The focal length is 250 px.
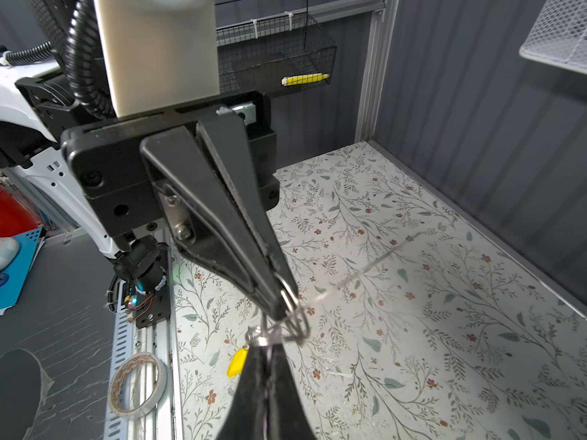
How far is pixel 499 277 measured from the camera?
54.2 cm

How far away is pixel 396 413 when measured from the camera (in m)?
0.401

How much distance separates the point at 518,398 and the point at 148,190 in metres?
0.571

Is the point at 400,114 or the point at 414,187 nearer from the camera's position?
the point at 414,187

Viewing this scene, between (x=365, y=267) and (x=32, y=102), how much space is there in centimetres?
55.9

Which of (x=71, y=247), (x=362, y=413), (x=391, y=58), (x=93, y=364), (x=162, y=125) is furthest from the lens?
(x=391, y=58)

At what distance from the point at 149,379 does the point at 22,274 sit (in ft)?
1.599

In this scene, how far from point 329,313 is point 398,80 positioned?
646 mm

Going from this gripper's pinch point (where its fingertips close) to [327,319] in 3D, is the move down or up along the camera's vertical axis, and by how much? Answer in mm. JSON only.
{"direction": "down", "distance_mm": 133}

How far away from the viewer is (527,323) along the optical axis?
1.585 feet

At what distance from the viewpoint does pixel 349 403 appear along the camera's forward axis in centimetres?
40.9

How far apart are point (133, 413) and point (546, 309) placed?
29.03 inches

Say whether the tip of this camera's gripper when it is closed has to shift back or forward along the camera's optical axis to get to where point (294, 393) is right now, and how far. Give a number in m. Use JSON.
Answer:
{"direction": "back", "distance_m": 0.026}

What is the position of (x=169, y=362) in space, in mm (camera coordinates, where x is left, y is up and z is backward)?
(240, -255, -455)

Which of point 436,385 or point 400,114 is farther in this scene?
point 400,114

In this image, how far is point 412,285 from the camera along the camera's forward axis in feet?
1.762

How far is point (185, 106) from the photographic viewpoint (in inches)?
4.50

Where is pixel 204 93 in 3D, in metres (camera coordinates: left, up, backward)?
(0.046, 0.061, -0.122)

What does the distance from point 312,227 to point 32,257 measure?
0.772 metres

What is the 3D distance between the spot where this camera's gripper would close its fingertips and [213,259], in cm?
4.6

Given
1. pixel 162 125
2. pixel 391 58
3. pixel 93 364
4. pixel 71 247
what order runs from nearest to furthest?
pixel 162 125
pixel 93 364
pixel 71 247
pixel 391 58

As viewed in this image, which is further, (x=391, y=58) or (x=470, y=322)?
(x=391, y=58)

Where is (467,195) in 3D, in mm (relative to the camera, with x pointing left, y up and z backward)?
(-433, 57, -668)

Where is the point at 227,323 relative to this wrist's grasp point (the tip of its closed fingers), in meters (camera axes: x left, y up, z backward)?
(0.128, -0.147, -0.400)

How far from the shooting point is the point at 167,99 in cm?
11.3

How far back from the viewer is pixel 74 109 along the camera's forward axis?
0.541ft

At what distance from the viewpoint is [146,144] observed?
0.295ft
